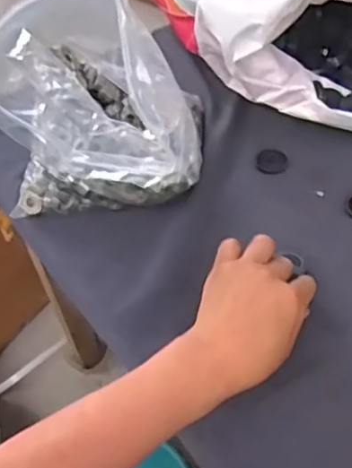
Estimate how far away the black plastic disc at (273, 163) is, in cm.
62.5
